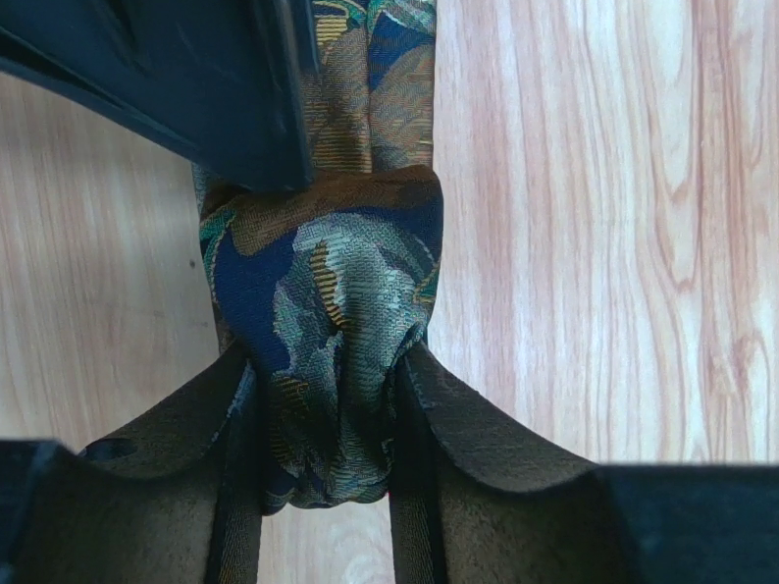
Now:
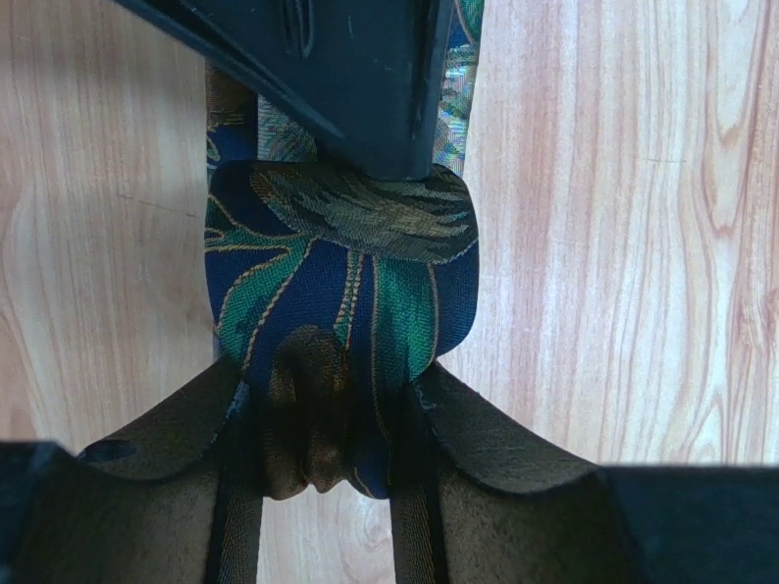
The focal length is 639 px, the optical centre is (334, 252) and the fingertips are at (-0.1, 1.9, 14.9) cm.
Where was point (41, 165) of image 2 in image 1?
[7, 275]
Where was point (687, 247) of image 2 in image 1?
[650, 304]
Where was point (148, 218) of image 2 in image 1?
[116, 320]
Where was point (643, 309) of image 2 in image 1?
[614, 369]
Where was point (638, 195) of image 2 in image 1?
[596, 258]
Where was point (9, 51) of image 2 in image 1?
out of view
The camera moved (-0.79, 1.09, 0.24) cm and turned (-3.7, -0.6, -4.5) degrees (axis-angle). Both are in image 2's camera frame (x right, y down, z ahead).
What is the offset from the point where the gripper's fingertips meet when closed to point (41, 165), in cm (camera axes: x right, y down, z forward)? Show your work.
In image 1: (7, 275)
Lens distortion: small
Without the rotation = (7, 275) rotated by (3.7, 0.6, 4.5) degrees = (16, 208)
Shift in y = 208 - 165 = 43 px
Pixels from centre = 208 - 252 = -44 px
Depth = (focal length × move down - pixels from centre × move ahead) / shift = (639 × 1.09 - (-44) × 0.24) / 43 = (696.51 - (-10.56)) / 43 = 707.07 / 43 = 16.4 cm
Right of the camera = (x - centre x) × depth / focal length = (41 - 334) × 16.4 / 639 = -7.5 cm
Down from the camera = (y - centre y) × depth / focal length = (165 - 252) × 16.4 / 639 = -2.2 cm
Offset = (right, down, depth) - fingertips = (-7.5, -2.2, 16.4) - (-0.1, 1.9, 14.9) = (-7.4, -4.1, 1.5) cm
Would closing now pinch that exact spot? no
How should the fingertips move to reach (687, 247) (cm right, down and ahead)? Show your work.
In image 1: (650, 304)
Lens distortion: small
Without the rotation = (650, 304) rotated by (3.7, 0.6, 4.5) degrees = (653, 288)
Shift in y = 288 - 247 = 41 px
Pixels from centre = 288 - 252 = 36 px
Depth = (focal length × move down - pixels from centre × move ahead) / shift = (639 × 1.09 - 36 × 0.24) / 41 = (696.51 - 8.64) / 41 = 687.87 / 41 = 16.8 cm
Right of the camera = (x - centre x) × depth / focal length = (687 - 334) × 16.8 / 639 = 9.3 cm
Down from the camera = (y - centre y) × depth / focal length = (247 - 252) × 16.8 / 639 = -0.1 cm
Offset = (right, down, depth) - fingertips = (9.3, -0.1, 16.8) - (-0.1, 1.9, 14.9) = (9.4, -2.0, 1.9) cm
Would closing now pinch that exact spot? no
